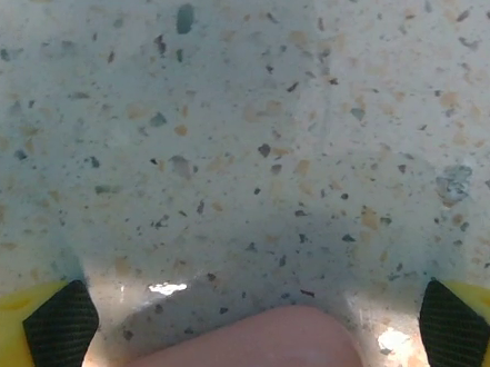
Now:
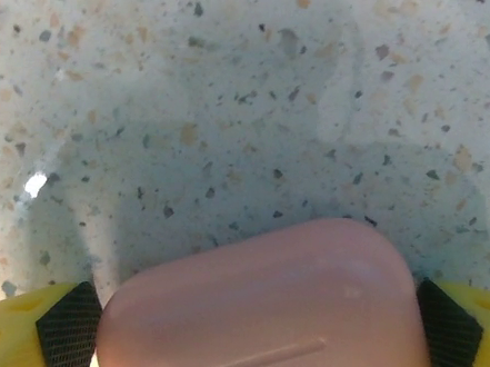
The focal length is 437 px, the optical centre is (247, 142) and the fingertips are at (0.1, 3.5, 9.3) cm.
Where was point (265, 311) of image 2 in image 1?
out of view
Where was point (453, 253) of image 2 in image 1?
[393, 298]
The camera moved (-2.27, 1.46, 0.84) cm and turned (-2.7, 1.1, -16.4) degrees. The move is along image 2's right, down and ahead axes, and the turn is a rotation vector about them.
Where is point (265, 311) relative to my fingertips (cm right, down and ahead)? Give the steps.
In image 1: out of view, so can't triangulate
Depth by eye ≈ 7.1 cm
Right of the camera = (x - centre x) × depth / focal length = (265 - 247) × 7.1 / 437 = 0.3 cm
Down from the camera = (y - centre y) × depth / focal length = (311 - 142) × 7.1 / 437 = 2.7 cm
Offset = (right, down, depth) - fingertips = (0.3, 2.7, 7.1) - (0.1, 3.5, 9.3) = (0.2, -0.8, -2.2) cm
Between the fingers? maybe
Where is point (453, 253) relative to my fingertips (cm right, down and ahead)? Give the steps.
In image 1: (393, 298)
Lens distortion: small
Corrected for the turn = (393, 298) rotated by (2.7, -1.1, 16.4) degrees = (336, 307)
Parallax in x = 336 - 453 = -117 px
Pixels from centre = 336 - 247 = 89 px
Depth = (focal length × move right - pixels from centre × move ahead) / parallax = (437 × (-2.27) - 89 × 0.84) / (-117) = (-991.99 - 74.76) / (-117) = -1066.75 / (-117) = 9.1 cm
Right of the camera = (x - centre x) × depth / focal length = (453 - 247) × 9.1 / 437 = 4.3 cm
Down from the camera = (y - centre y) × depth / focal length = (253 - 142) × 9.1 / 437 = 2.3 cm
Offset = (right, down, depth) - fingertips = (4.3, 2.3, 9.1) - (0.1, 3.5, 9.3) = (4.2, -1.2, -0.2) cm
Between the fingers? maybe
